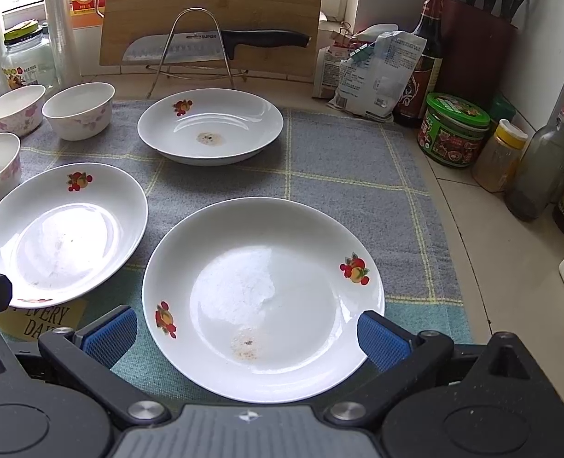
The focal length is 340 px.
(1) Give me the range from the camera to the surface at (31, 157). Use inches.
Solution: 14.1 in
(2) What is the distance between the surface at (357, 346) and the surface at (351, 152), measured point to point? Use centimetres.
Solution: 27.8 cm
